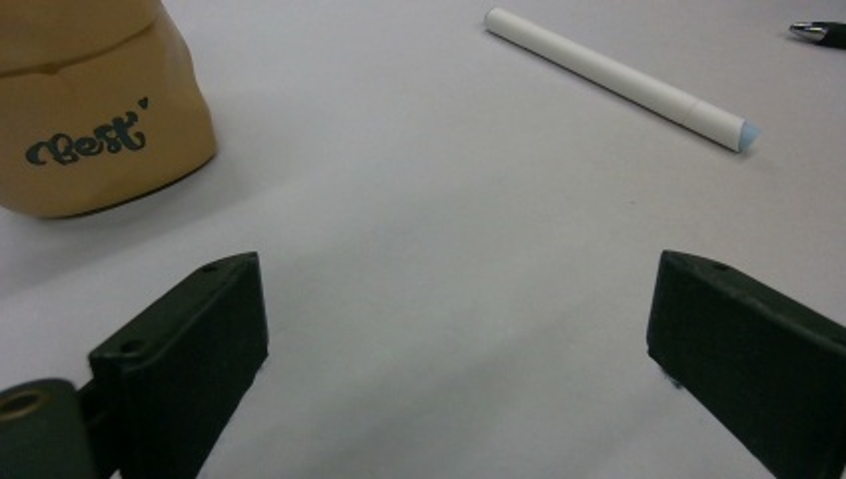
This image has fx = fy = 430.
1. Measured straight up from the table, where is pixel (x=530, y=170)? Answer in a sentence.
It's 0.0 cm up.
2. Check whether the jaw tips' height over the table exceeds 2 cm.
Yes
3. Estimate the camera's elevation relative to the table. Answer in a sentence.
The camera is at 13.0 cm.
